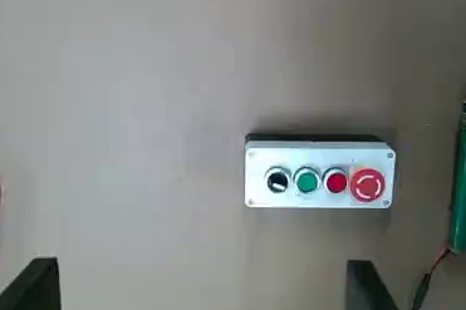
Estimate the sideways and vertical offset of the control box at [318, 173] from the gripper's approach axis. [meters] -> 0.099 m to the right, 0.072 m down
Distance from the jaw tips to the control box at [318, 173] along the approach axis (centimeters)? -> 39.3 cm
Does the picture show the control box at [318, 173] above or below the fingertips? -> above
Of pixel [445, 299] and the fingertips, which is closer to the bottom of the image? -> pixel [445, 299]
